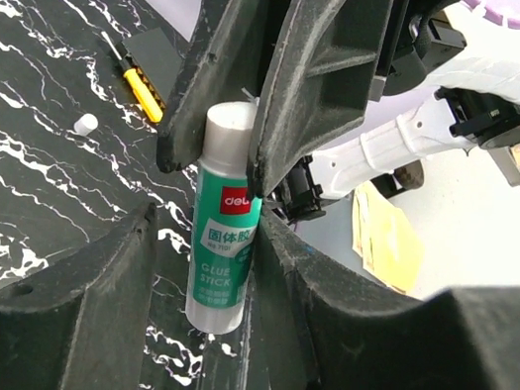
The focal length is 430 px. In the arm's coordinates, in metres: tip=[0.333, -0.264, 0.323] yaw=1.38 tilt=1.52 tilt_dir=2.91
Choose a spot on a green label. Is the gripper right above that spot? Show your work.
Green label: at (227, 214)
Spot straight below the gripper: (202, 207)
Error right in the picture ≈ -0.016 m, after correcting for the viewing angle (in raw pixels, the point is right of the landing spot)
Error up in the picture ≈ -0.019 m
Picture right, in the arm's axes = (cos(yaw), sin(yaw)) = (cos(1.38), sin(1.38)) = (0.190, 0.982)
Picture up, in the arm's axes = (-sin(yaw), cos(yaw)) = (-0.982, 0.190)
Move = error right × picture right + error up × picture up = -0.016 × (0.190, 0.982) + (-0.019) × (-0.982, 0.190) = (0.016, -0.019) m
Target = tip + move = (0.333, -0.264) + (0.016, -0.019) = (0.349, -0.283) m
Distance to move = √(0.016² + (-0.019)²) = 0.025 m
Lined up (within 0.02 m)? 0.025 ≥ 0.02, so no
